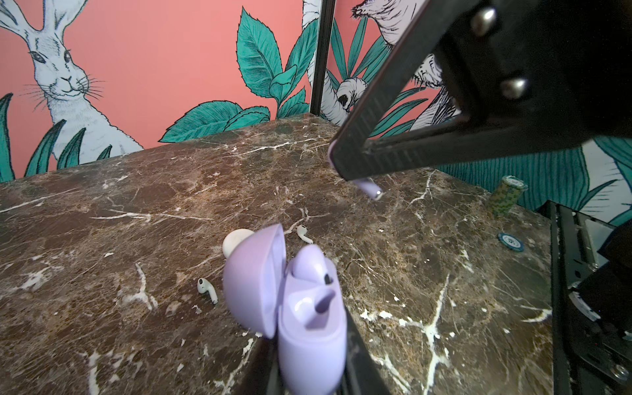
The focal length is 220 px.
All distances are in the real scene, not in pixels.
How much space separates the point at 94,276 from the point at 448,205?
22.97 inches

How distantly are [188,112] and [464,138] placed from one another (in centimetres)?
62.9

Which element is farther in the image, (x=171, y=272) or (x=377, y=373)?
(x=171, y=272)

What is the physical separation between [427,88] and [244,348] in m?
0.690

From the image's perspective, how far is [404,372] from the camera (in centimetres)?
22.4

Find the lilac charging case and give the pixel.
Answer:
[308, 328]

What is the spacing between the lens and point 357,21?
0.683 meters

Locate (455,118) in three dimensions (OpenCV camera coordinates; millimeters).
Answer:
(68, -31, 103)

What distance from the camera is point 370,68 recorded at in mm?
703

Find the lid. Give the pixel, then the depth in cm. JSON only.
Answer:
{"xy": [252, 280], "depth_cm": 6.5}

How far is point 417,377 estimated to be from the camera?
8.73 inches

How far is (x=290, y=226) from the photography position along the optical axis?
1.188ft

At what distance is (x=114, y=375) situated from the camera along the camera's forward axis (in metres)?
0.196

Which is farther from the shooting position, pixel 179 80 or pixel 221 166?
pixel 179 80

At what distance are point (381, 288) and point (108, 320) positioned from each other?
30.9cm

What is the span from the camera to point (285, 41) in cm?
68.4

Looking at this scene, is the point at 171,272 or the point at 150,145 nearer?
the point at 171,272

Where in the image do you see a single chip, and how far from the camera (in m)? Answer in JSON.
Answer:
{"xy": [511, 241], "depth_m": 0.392}

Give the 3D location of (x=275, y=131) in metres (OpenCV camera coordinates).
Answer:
(-0.101, -0.163, 0.652)

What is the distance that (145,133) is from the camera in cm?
51.6
